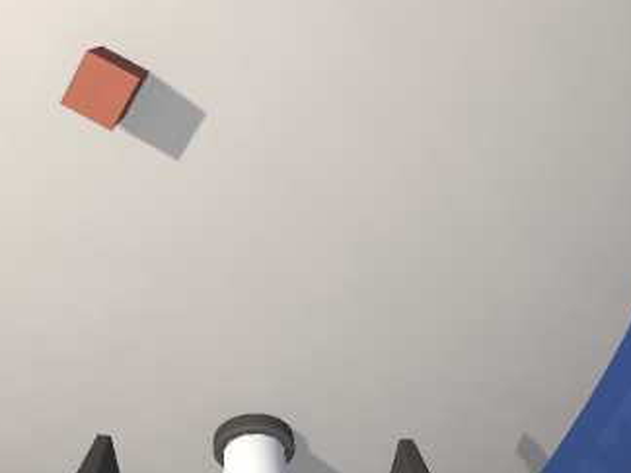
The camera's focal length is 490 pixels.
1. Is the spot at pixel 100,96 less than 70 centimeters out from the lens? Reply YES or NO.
YES
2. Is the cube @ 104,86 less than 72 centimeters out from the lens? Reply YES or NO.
YES
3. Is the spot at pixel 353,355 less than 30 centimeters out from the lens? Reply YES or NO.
NO
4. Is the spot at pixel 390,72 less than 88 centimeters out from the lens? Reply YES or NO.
YES
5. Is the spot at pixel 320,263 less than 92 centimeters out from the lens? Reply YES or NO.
YES
